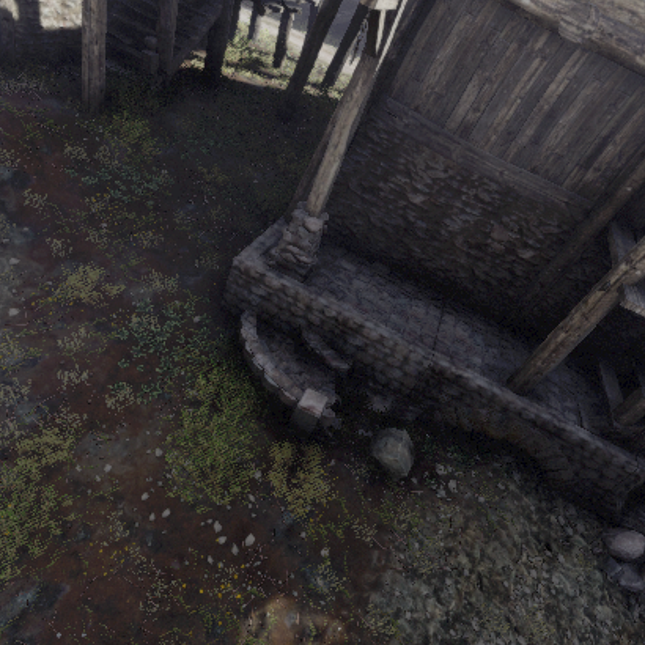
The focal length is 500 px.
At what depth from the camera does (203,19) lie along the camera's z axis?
12915 mm

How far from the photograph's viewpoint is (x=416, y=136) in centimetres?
944

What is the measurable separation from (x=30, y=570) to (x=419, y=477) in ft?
19.5

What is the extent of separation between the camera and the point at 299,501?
25.6 feet

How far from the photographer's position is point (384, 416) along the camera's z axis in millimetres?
9396

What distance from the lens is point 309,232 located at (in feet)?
29.1

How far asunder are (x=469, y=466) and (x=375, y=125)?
663cm

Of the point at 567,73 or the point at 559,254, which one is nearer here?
the point at 567,73

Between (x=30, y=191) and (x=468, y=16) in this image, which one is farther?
(x=30, y=191)

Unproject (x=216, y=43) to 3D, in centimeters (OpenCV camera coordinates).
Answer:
(-288, -759, 1384)

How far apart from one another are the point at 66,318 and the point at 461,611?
797 centimetres

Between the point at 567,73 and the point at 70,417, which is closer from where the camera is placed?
the point at 70,417

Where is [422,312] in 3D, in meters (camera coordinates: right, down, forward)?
(2.04, -0.20, 10.23)

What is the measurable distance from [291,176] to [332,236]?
10.2ft

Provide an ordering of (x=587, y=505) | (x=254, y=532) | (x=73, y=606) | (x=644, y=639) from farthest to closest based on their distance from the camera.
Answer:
(x=587, y=505)
(x=644, y=639)
(x=254, y=532)
(x=73, y=606)

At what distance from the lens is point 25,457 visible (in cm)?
708

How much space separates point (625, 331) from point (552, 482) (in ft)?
11.7

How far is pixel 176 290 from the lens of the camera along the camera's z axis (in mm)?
9662

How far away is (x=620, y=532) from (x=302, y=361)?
664 cm

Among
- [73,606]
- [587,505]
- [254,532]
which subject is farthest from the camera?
[587,505]

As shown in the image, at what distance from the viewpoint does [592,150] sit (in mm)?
8861

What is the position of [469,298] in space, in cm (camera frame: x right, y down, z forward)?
(323, -53, 1100)

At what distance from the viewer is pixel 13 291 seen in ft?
28.3
